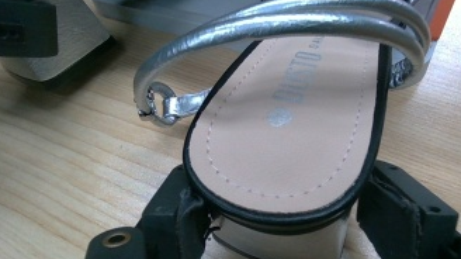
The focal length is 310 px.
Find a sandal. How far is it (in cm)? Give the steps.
Pixel: (286, 130)
Edge pixels: (154, 54), (377, 151)
Apparent span = √((377 - 154)² + (151 - 54)²) = 243 px
Actual span ≈ 5.6 cm
Distance from the camera = focal length · actual span / apparent span = 310 · 5.6 / 243 = 7.1 cm
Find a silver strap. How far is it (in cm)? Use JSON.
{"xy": [345, 16], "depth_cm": 6.1}
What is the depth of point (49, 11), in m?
0.14
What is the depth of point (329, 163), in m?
0.07
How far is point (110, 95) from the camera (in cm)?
17.6
